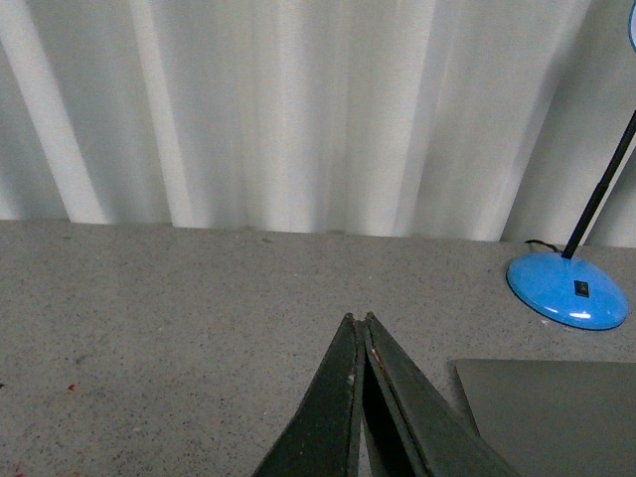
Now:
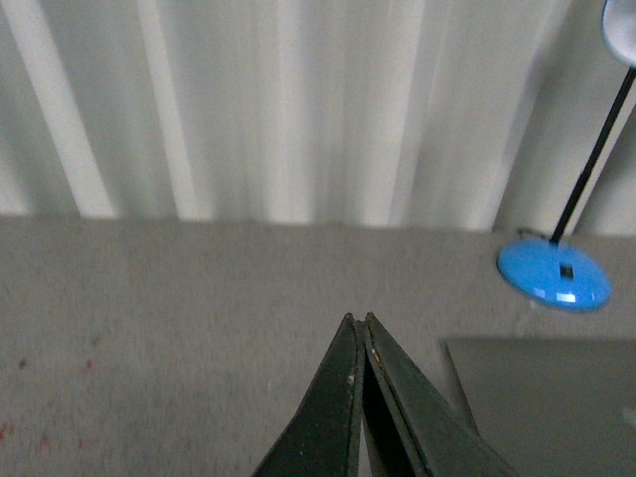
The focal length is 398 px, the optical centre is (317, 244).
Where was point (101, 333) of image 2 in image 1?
[86, 351]
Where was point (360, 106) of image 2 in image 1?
[364, 110]
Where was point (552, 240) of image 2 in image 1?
[564, 254]
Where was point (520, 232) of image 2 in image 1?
[530, 243]
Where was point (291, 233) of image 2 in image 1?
[291, 242]
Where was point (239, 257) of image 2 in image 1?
[236, 268]
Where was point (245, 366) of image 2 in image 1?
[240, 389]
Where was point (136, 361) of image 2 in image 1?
[122, 383]
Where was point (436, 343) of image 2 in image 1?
[444, 364]
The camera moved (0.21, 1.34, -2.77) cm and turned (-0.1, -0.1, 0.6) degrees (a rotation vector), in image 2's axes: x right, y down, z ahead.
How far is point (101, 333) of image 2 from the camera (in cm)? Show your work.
In image 1: (86, 351)
Lens distortion: small
Corrected for the turn = (86, 351) rotated by (0.1, 0.1, -0.6) degrees = (88, 353)
Shift in y = 353 - 333 = 20 px
Pixels from centre = 353 - 244 = 109 px
Depth = (focal length × move down - pixels from centre × move ahead) / shift = (398 × 1.34 - 109 × (-2.77)) / 20 = (533.32 - (-301.93)) / 20 = 835.25 / 20 = 41.8 cm
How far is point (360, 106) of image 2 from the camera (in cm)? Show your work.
In image 1: (364, 110)
Lens distortion: small
Corrected for the turn = (364, 110) rotated by (0.1, 0.1, -0.6) degrees = (363, 109)
Shift in x = 363 - 360 = 3 px, too small to triangulate
Depth by eye ≈ 53.4 cm
